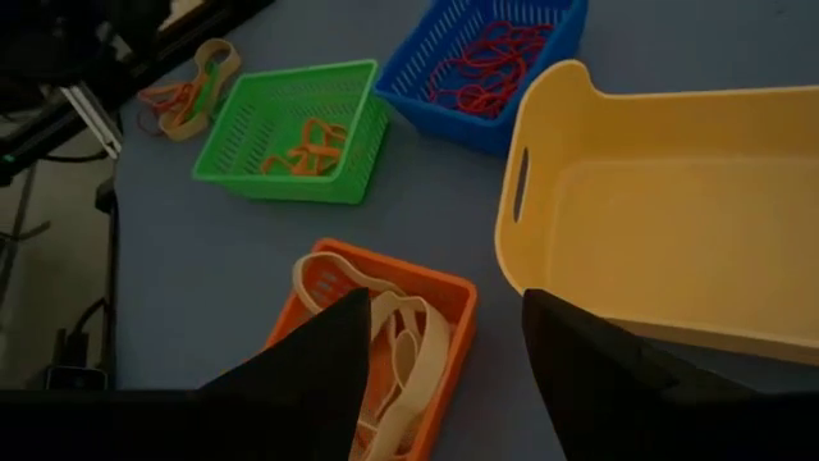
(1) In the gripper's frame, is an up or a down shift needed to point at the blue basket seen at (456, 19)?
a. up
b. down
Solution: a.
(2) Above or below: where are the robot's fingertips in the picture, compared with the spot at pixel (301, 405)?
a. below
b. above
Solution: b.
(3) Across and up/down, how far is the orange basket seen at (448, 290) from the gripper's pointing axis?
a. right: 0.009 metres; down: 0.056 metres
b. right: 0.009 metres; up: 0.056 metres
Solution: a.
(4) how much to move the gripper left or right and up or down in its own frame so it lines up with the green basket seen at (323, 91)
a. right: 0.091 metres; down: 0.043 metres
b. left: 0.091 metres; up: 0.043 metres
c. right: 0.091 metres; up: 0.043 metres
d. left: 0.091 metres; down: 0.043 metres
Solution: b.
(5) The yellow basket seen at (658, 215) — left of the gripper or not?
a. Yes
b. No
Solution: b.
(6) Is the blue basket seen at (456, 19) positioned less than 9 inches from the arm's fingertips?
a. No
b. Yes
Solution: a.
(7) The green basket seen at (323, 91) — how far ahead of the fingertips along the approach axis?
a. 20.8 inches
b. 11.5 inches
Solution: b.
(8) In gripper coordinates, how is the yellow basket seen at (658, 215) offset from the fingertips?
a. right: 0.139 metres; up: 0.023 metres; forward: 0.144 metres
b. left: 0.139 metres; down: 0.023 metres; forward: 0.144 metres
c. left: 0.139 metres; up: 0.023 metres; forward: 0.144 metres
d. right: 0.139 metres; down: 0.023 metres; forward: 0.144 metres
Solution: d.
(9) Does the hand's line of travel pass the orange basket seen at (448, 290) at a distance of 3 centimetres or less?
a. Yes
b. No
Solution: b.
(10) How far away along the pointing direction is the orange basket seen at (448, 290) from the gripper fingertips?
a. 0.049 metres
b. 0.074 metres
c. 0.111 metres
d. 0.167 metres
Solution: c.
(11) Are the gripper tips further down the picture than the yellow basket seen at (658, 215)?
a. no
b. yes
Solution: b.
